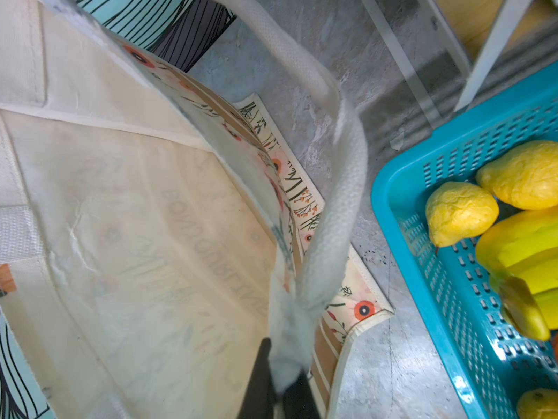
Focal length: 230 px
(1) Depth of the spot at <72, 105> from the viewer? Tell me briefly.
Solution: The camera is separated from the spot at <72, 105> by 6.8 in.
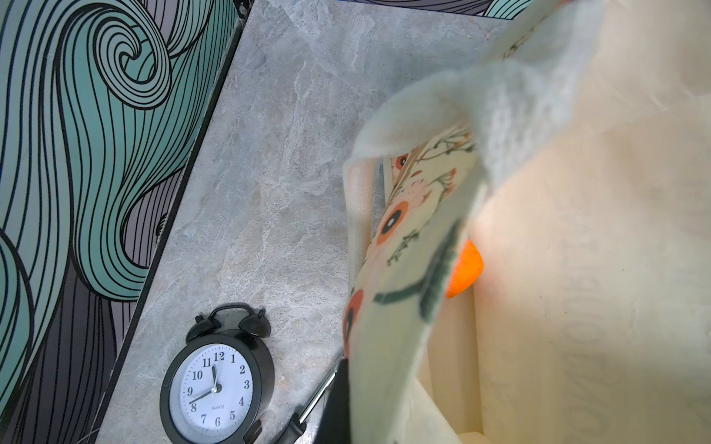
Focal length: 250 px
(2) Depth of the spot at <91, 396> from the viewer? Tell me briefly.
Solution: The camera is separated from the spot at <91, 396> by 12.6 in.
